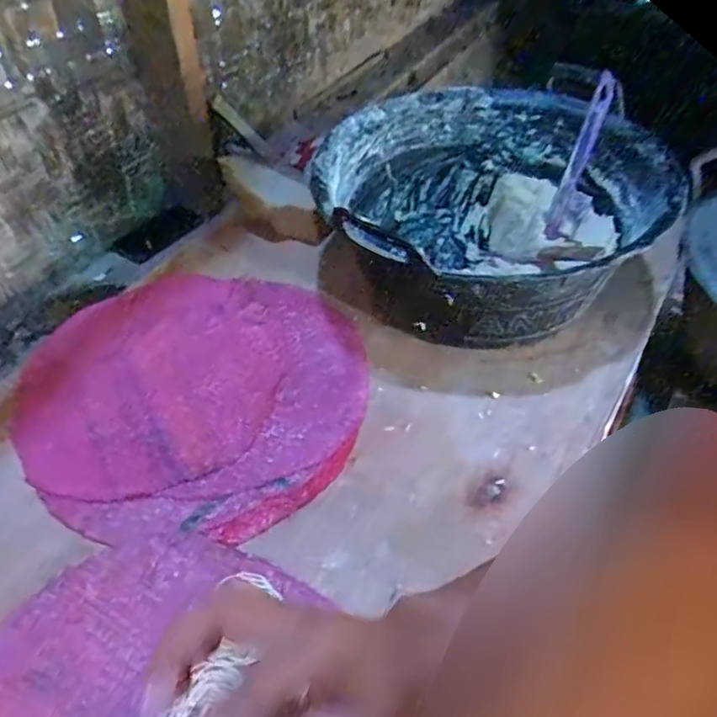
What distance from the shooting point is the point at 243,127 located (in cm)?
107.3

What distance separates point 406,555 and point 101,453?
34.1cm

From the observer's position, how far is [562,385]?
697 mm

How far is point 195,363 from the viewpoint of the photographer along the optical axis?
2.408ft

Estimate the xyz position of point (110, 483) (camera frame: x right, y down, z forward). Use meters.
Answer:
(-0.256, 0.129, 0.617)

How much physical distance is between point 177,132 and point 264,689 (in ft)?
3.143

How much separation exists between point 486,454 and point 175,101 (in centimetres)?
75.9

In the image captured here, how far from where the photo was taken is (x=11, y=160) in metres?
0.853

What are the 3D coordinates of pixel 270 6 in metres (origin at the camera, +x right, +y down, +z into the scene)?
(-0.174, -0.697, 1.181)

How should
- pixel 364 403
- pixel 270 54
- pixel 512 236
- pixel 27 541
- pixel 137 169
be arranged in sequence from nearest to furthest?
pixel 27 541 < pixel 364 403 < pixel 512 236 < pixel 137 169 < pixel 270 54

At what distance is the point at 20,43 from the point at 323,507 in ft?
2.428

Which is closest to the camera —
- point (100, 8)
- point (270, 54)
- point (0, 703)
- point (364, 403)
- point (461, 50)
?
point (0, 703)

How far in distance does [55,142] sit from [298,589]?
75.3 cm

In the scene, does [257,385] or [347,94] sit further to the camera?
[347,94]

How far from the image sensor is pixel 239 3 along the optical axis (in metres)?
1.090

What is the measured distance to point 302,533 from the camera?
0.588 meters

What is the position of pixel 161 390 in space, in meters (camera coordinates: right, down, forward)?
(-0.230, 0.038, 0.697)

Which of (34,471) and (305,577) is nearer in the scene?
(305,577)

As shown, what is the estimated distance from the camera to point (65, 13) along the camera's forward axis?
83.7cm

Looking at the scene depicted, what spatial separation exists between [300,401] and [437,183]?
0.397m

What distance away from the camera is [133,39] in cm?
90.1

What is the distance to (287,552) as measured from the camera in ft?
1.881

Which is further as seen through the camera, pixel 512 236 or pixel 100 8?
pixel 100 8
